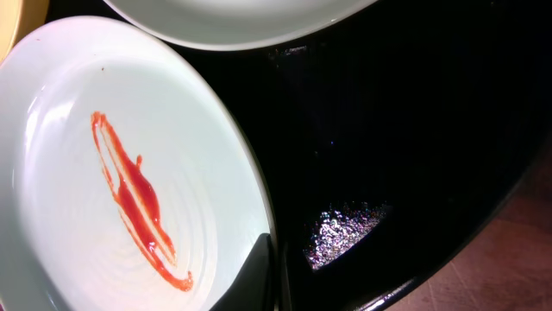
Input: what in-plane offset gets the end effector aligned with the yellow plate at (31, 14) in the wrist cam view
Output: Left by 11.8cm / up by 7.7cm
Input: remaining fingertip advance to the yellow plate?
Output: 7.9cm
